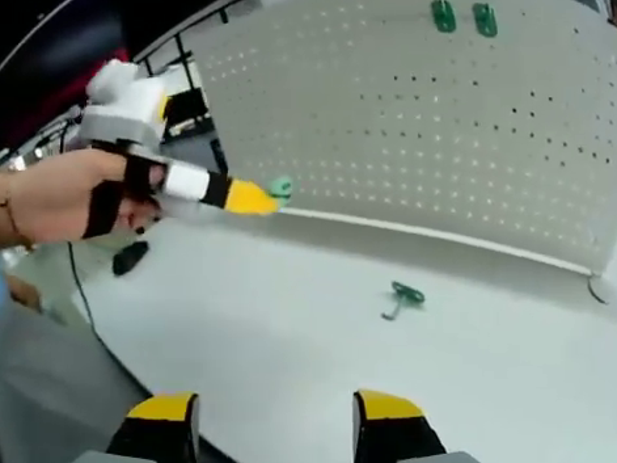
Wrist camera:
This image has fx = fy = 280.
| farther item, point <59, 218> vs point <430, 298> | point <430, 298> |
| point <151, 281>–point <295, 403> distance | 13 in |
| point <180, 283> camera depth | 16 in |
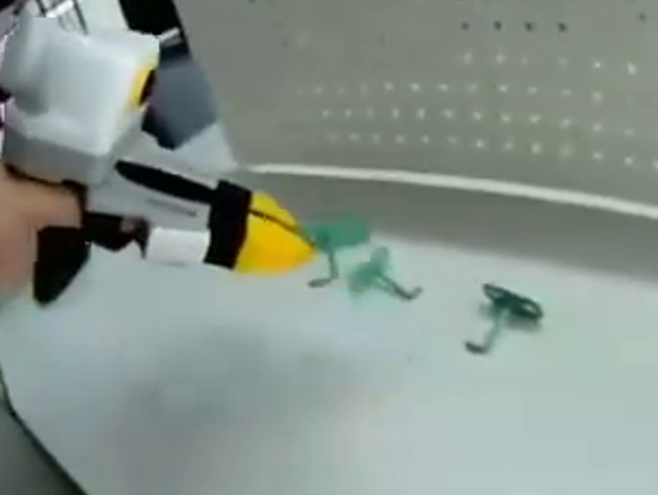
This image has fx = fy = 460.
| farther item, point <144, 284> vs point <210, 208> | point <144, 284> |
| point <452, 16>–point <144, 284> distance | 15 in |
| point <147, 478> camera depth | 10 in |
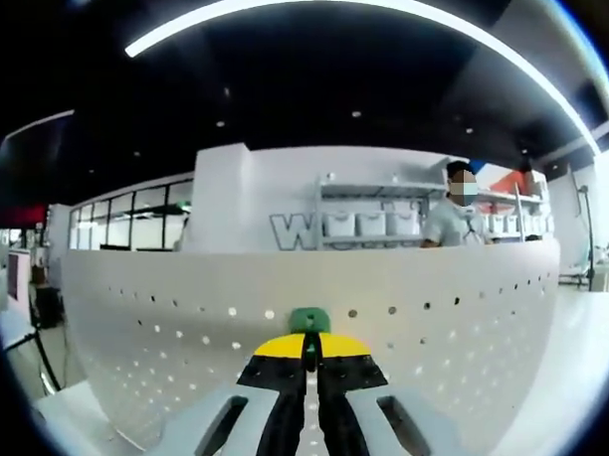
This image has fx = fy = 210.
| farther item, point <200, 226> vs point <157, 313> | point <200, 226> |
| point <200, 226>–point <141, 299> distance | 103 in |
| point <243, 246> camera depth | 101 in |
